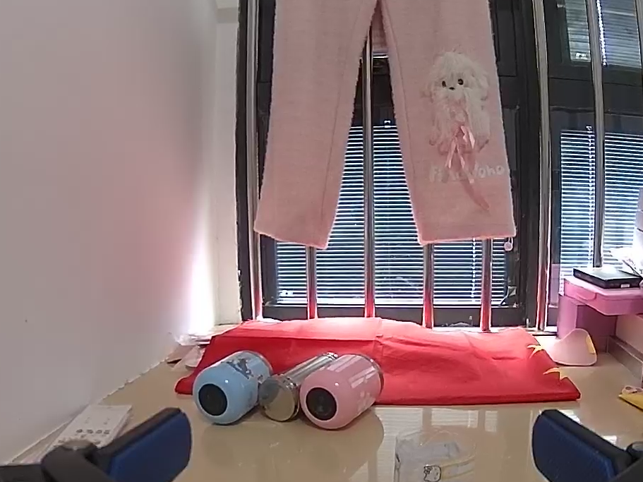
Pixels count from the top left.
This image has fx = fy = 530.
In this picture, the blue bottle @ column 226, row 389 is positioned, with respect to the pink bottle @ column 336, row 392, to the left.
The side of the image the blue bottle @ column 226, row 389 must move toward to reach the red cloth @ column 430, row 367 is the right.
